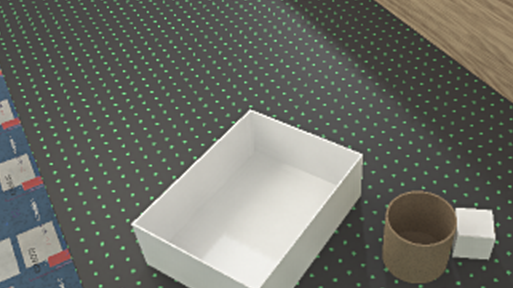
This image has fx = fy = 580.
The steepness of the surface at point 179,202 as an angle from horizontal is 90°.
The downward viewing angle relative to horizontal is 43°.
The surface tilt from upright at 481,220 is 90°.
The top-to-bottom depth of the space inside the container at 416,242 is 8.2 centimeters.
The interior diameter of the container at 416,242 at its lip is 8.6 centimeters.
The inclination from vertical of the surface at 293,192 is 90°.
